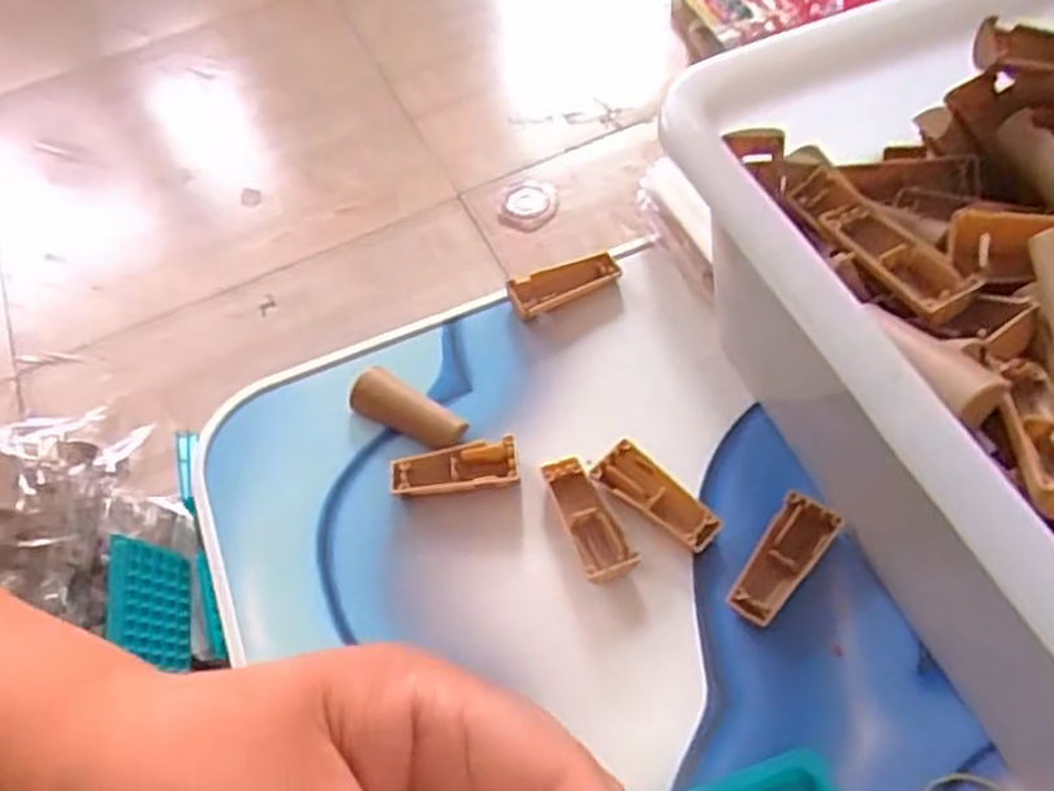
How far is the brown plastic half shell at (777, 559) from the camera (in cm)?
30.2
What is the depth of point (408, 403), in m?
0.339
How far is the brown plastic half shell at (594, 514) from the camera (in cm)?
31.7
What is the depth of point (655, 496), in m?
0.316
